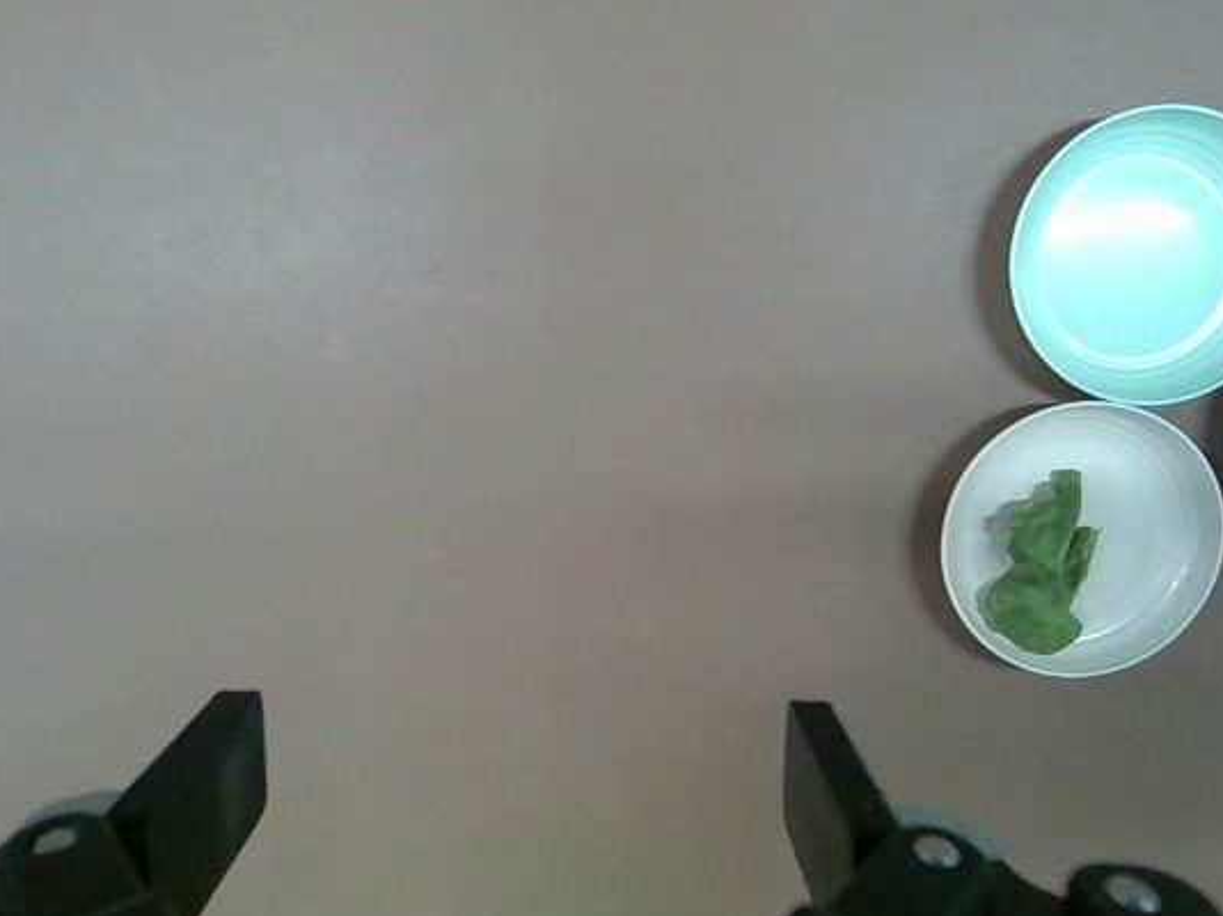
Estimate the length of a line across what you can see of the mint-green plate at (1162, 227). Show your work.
Physical size ≈ 19.6 cm
Edges: (1158, 106), (1158, 401)
Apparent size = 401 - 106 = 295 px
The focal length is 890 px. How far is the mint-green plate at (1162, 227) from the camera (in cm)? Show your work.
Distance = focal length · physical size / apparent size = 890 · 19.6 / 295 = 59.1 cm
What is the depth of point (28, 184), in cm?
60.6
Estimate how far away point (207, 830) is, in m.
0.129
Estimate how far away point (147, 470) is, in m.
0.633
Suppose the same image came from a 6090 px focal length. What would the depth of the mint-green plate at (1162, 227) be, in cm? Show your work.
Distance = focal length · physical size / apparent size = 6090 · 19.6 / 295 = 404.6 cm
